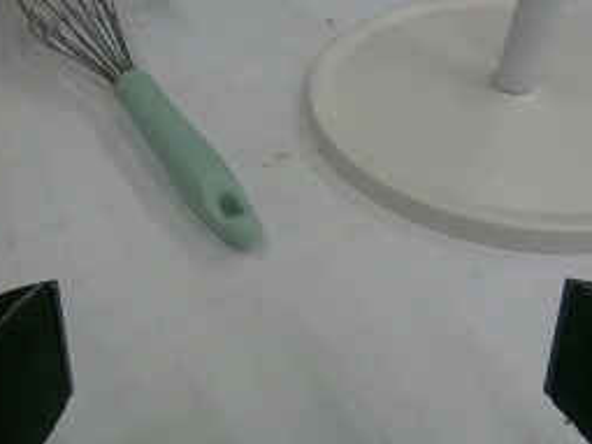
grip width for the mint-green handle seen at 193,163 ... 2 centimetres.
